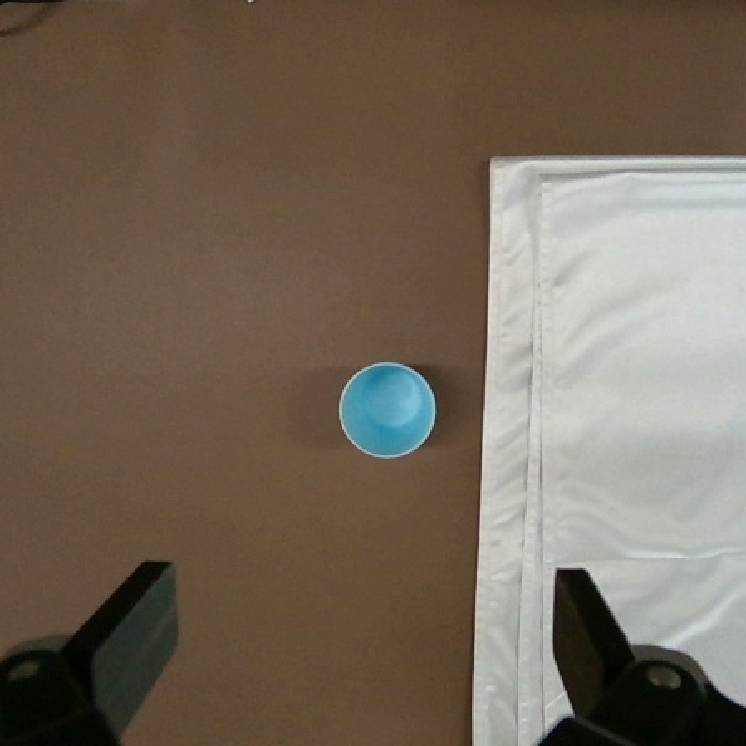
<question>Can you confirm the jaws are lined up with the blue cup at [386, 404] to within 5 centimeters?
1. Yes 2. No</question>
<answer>1.</answer>
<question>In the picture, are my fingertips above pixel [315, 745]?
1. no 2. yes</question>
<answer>2.</answer>
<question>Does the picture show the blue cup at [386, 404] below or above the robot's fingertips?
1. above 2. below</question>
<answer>1.</answer>
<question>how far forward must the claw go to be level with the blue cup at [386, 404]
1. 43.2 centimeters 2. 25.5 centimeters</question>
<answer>1.</answer>
